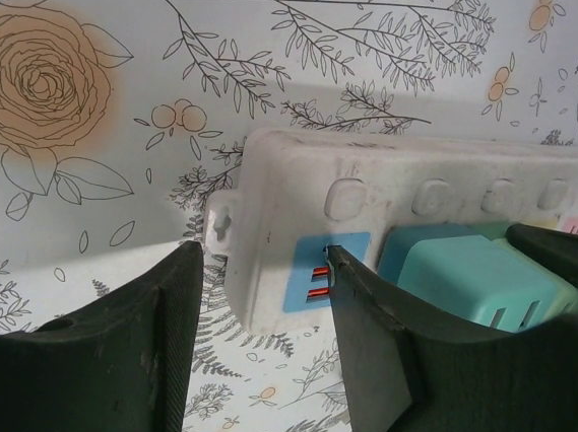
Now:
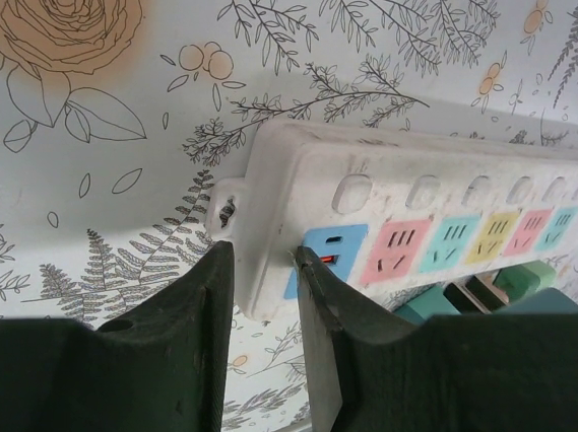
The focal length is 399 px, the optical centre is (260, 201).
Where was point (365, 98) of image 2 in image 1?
[354, 126]
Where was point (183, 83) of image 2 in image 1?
[160, 140]
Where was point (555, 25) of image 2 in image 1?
[569, 17]
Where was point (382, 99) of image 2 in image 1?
[374, 124]
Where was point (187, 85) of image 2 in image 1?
[164, 141]
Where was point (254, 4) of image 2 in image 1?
[217, 58]
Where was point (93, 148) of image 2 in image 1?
[86, 208]
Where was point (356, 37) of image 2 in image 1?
[331, 69]
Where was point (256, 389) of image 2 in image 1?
[291, 421]
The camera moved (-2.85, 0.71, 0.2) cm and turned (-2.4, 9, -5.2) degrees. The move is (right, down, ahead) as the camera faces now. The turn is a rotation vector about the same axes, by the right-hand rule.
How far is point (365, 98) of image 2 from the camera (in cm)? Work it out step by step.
Match in image 1: (354, 126)
Lens distortion: small
Corrected for the turn = (354, 126) rotated by (2.4, -9, 5.2) degrees = (297, 117)
Shift in x = 297 - 365 = -68 px
Pixels from centre = 297 - 260 = 37 px
Depth = (focal length * move right - pixels from centre * move ahead) / shift = (399 * (-2.85) - 37 * 0.2) / (-68) = (-1137.15 - 7.4) / (-68) = -1144.55 / (-68) = 16.8 cm
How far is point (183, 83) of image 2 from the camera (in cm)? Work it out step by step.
Match in image 1: (160, 140)
Lens distortion: small
Corrected for the turn = (160, 140) rotated by (2.4, -9, 5.2) degrees = (96, 107)
Shift in x = 96 - 183 = -87 px
Pixels from centre = 96 - 260 = -164 px
Depth = (focal length * move right - pixels from centre * move ahead) / shift = (399 * (-2.85) - (-164) * 0.2) / (-87) = (-1137.15 - (-32.8)) / (-87) = -1104.35 / (-87) = 12.7 cm
